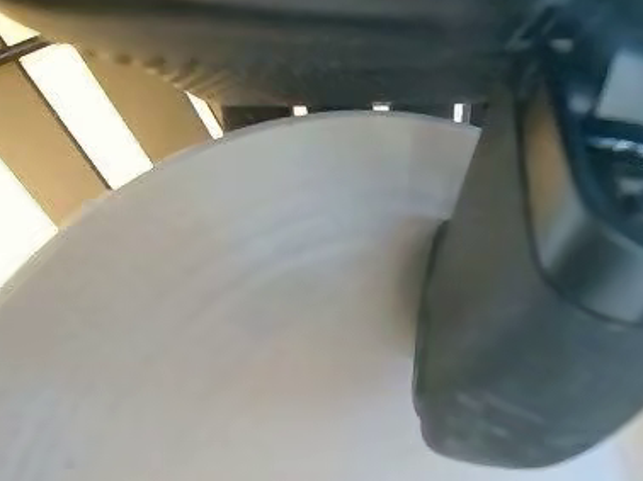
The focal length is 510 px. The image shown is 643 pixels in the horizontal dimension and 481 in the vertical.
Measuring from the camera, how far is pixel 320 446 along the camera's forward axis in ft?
0.351

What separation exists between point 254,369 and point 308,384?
1.1 cm

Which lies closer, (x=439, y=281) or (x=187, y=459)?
(x=439, y=281)

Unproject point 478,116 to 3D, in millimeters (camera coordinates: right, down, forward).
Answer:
(24, -19, 78)

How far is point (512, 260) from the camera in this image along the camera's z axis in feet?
0.159

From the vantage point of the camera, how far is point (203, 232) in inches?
3.77

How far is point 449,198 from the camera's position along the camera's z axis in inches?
3.25

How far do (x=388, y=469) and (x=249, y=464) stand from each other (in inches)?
1.13

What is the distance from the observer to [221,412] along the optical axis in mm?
107

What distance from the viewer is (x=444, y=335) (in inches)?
2.77

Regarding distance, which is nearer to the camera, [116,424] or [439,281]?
[439,281]

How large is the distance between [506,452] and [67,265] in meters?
0.084

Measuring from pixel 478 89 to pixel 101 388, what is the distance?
89 mm

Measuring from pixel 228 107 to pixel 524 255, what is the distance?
63 millimetres

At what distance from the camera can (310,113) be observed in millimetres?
85

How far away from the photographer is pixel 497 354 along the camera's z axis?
60 millimetres

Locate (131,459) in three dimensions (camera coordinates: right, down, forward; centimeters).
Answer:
(-3.7, 4.3, 10.9)

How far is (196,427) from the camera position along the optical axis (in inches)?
4.25

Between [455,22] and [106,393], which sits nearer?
[455,22]

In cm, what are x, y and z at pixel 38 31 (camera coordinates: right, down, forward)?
(-3.8, -2.9, 7.8)
